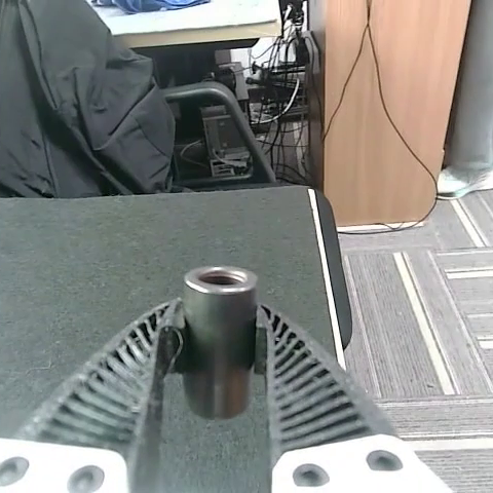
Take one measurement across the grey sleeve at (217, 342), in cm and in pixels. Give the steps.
Real size ≈ 1.9 cm
Edges: (185, 339), (255, 346)
Apparent size = √((255 − 185)² + (346 − 339)²) = 70 px
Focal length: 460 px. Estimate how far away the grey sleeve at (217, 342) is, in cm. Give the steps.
Depth = focal length × real size ÷ apparent size = 460 × 1.9 ÷ 70 = 12.5 cm
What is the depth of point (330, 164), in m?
1.11
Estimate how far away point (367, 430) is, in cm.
8.6
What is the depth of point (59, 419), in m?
0.09
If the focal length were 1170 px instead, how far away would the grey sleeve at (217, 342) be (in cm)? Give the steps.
Depth = focal length × real size ÷ apparent size = 1170 × 1.9 ÷ 70 = 31.8 cm
